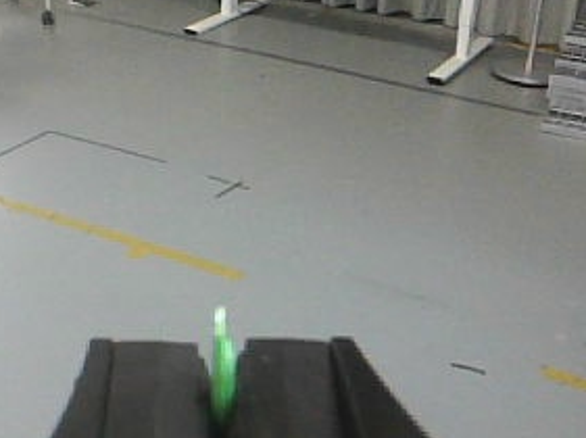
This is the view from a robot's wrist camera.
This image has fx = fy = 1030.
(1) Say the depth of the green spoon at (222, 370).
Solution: about 0.11 m
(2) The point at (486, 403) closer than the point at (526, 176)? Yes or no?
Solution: yes
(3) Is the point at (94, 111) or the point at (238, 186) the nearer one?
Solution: the point at (238, 186)
